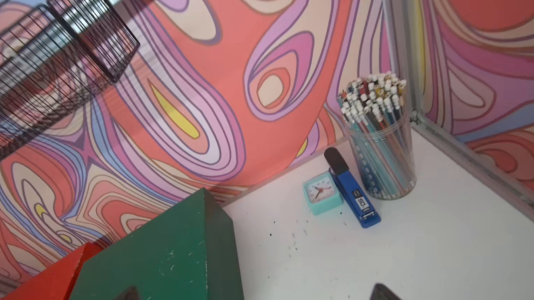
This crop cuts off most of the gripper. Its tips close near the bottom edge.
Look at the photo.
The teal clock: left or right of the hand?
right
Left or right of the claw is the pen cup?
right
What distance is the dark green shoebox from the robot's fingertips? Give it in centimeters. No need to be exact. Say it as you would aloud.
thirty-five centimetres
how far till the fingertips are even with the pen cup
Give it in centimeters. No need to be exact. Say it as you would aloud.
twenty-six centimetres
